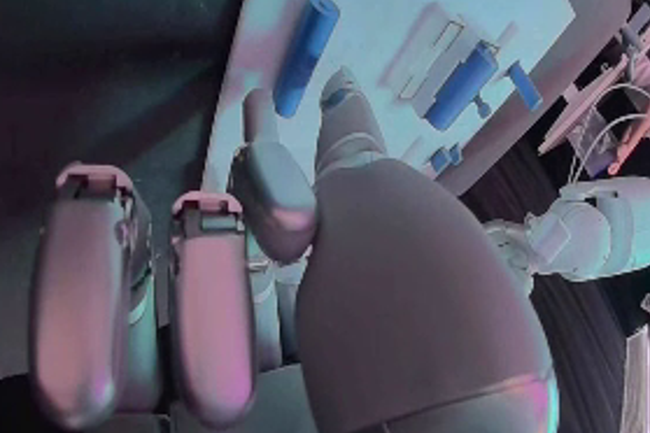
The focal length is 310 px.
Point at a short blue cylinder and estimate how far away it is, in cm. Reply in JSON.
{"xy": [467, 80], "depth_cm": 19.9}
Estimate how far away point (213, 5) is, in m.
0.108
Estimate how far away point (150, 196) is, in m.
0.169
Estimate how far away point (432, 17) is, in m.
0.169
